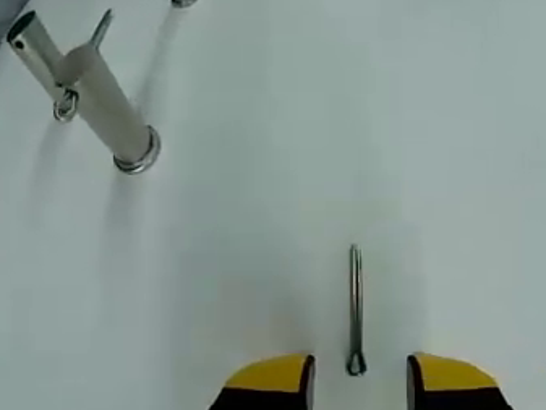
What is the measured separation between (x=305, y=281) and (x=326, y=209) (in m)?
0.03

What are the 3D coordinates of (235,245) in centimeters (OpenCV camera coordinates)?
(-1.5, 1.6, 14.0)

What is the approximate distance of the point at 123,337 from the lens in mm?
130

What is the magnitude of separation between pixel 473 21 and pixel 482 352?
0.679ft

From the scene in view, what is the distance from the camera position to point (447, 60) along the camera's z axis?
0.17 m

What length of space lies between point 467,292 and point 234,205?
4.20 inches

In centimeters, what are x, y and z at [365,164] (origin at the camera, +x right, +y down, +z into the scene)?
(4.1, -1.8, 14.8)

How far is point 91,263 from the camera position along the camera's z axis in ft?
0.46

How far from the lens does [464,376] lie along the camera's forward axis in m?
0.08

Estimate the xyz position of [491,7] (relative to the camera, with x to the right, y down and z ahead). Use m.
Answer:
(0.155, -0.151, 0.186)

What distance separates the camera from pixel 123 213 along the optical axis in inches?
5.84

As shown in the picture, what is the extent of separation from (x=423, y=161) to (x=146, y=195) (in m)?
0.13

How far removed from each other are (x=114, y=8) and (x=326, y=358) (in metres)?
0.26

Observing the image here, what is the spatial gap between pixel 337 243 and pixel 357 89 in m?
0.08

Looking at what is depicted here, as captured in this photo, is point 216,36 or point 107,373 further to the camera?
point 216,36

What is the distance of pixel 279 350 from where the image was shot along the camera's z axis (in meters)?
0.12

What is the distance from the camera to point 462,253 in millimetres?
131

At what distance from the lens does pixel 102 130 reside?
0.12 meters

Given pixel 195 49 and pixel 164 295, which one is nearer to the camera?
pixel 164 295

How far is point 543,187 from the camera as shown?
0.453 ft

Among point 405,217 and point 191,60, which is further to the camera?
point 191,60
